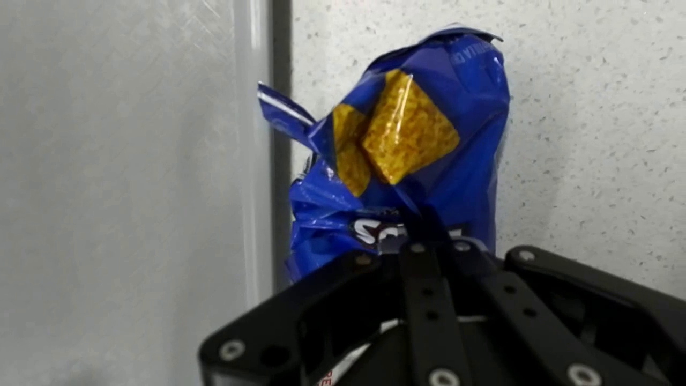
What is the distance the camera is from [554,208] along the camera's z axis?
211mm

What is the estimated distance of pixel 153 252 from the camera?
0.228 meters

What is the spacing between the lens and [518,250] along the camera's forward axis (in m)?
0.120

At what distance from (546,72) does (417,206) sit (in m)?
0.105

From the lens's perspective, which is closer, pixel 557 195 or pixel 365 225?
pixel 365 225

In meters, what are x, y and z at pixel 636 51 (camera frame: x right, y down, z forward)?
(0.136, -0.065, 0.184)

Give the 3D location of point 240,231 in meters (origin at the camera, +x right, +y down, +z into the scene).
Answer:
(-0.060, 0.025, 0.222)

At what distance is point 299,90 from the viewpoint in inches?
7.79

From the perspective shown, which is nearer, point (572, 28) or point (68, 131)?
point (572, 28)

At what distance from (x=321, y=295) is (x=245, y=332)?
0.83 inches

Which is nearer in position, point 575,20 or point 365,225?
point 365,225

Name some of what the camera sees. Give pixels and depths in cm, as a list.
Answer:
- white counter [579, 160]: 20.2 cm
- grey tray [134, 187]: 21.6 cm
- blue chip bag [408, 144]: 13.2 cm

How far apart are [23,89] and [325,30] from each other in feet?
0.519

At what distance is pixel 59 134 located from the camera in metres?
0.208

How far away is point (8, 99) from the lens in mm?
203

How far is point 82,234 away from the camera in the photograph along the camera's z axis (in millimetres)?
227

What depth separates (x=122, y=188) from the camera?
0.216 metres

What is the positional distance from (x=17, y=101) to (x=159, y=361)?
173mm
